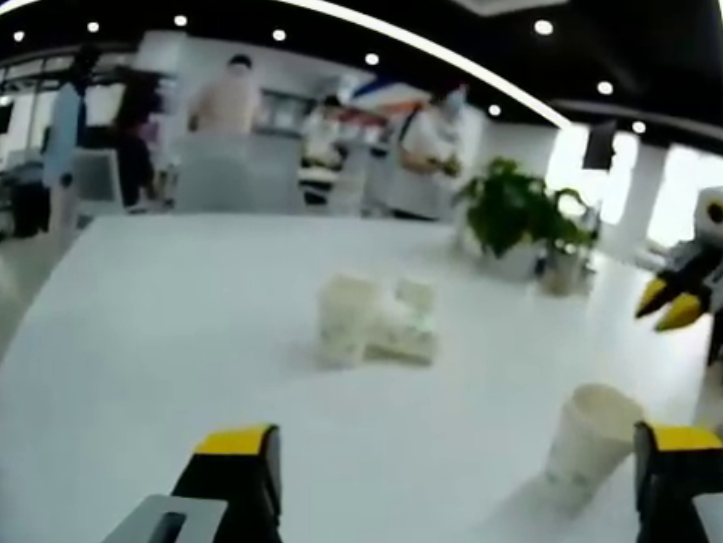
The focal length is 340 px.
The depth gap between pixel [617, 464] and the farther pixel [439, 162] is 1.48m.
Pixel [617, 464] and pixel [490, 451] are 0.12m apart.
From pixel [191, 107] to pixel [431, 118] it is 1.73m.
Comparing pixel [191, 107] with pixel [217, 37], the nearer to the camera is pixel [191, 107].
Comparing pixel [651, 222] with pixel [490, 451], the object at greater depth is pixel [651, 222].
From the lens, pixel [431, 118] is about 1.67m away.
The segment joining pixel [217, 37] and pixel [651, 222] has a length of 6.94m.
